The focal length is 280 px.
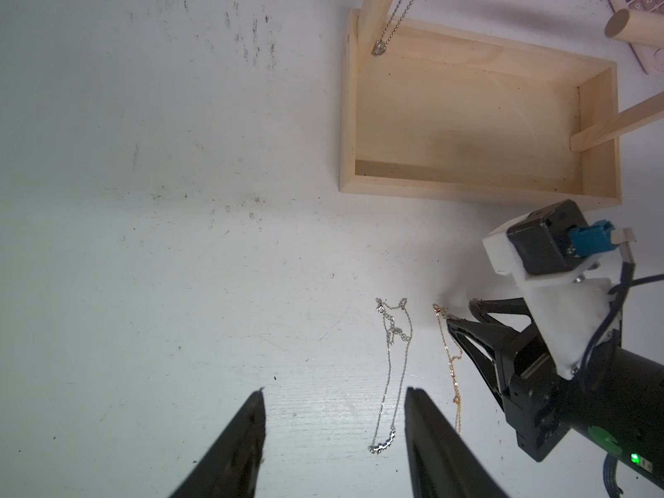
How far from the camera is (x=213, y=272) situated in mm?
254

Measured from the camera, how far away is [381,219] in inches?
11.09

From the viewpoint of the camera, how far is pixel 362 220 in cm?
27.9

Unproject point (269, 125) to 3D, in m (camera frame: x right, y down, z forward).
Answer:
(-0.059, -0.111, 0.268)

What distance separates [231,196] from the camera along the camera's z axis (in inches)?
10.20

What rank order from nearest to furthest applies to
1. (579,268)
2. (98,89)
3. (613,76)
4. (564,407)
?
1. (579,268)
2. (564,407)
3. (98,89)
4. (613,76)

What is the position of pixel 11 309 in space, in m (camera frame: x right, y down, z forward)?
(-0.253, 0.045, 0.228)

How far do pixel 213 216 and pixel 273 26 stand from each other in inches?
7.28

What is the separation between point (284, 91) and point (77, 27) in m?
0.18

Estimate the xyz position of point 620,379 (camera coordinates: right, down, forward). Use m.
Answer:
(0.163, 0.069, 0.153)

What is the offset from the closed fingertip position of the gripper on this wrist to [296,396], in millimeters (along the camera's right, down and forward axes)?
(-35, 77, 164)

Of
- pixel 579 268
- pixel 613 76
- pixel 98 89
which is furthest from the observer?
pixel 613 76

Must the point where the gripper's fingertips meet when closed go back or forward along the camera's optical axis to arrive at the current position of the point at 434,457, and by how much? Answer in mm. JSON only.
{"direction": "back", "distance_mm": 23}

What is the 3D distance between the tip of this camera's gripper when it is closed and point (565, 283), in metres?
0.14

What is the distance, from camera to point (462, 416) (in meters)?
0.29

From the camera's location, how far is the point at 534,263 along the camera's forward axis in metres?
0.16

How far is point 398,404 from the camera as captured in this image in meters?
0.28

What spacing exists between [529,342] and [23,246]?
15.26 inches

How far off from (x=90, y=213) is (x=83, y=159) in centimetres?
4.3

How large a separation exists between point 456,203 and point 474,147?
0.06m

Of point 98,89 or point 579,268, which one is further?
point 98,89

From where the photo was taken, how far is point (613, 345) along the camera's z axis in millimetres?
165

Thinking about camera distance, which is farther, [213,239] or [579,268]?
[213,239]

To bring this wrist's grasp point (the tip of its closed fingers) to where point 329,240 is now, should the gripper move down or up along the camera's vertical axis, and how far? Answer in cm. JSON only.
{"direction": "up", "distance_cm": 5.7}

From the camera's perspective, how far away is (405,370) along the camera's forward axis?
0.28 meters

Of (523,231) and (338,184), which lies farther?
(338,184)

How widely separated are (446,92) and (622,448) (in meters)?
0.30
